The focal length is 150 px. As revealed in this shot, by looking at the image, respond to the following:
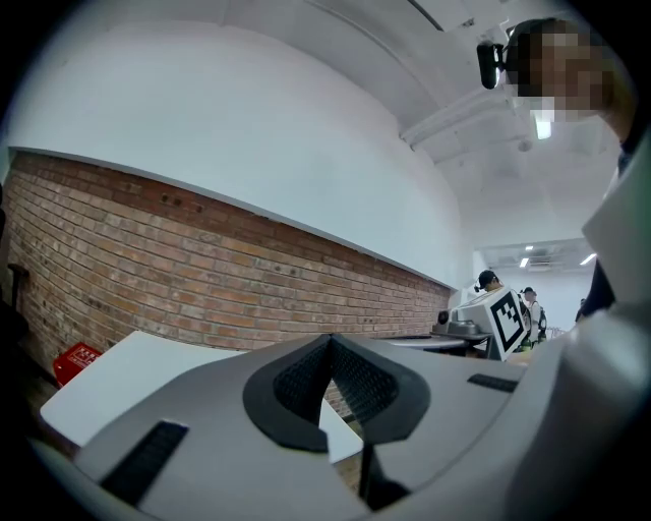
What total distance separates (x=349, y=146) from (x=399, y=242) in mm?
771

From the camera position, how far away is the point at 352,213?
0.859 m

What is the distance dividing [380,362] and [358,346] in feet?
0.072

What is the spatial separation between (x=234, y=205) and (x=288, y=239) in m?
0.318

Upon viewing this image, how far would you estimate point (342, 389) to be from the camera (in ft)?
0.282

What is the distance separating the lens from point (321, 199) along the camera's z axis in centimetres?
75.9

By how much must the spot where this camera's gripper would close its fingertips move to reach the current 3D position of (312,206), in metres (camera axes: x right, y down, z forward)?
(-0.083, -0.313, 0.619)

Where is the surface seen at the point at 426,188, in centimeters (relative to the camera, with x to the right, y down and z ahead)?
(110.4, -78.6, 145.7)

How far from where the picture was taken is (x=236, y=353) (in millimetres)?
600

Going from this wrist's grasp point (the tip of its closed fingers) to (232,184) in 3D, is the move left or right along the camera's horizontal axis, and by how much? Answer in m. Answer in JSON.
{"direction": "left", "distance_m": 0.404}

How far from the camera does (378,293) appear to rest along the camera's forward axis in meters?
1.144

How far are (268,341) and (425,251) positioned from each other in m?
1.452

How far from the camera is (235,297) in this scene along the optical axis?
648 mm

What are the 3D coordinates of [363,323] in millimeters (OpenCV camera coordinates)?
(258, 467, 1048)

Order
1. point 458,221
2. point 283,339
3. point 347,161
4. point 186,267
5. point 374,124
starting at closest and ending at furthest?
point 186,267 → point 283,339 → point 347,161 → point 374,124 → point 458,221

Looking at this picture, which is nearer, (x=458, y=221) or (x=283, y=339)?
(x=283, y=339)

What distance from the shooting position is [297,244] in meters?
0.828

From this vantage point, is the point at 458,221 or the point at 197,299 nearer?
the point at 197,299

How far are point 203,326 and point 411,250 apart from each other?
1.441 m

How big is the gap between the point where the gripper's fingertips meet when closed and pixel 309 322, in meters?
0.798

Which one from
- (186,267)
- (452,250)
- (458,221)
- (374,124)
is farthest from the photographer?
(458,221)

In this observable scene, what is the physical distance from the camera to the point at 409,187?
124.4 centimetres

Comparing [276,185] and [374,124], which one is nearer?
[276,185]

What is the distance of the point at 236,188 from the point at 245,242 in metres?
0.256

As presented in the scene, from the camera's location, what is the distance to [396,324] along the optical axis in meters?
1.251

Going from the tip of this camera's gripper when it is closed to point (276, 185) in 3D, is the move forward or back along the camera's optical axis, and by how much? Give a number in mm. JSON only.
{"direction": "forward", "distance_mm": 528}

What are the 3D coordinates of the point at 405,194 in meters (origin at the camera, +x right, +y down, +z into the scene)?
(0.668, -0.554, 1.188)
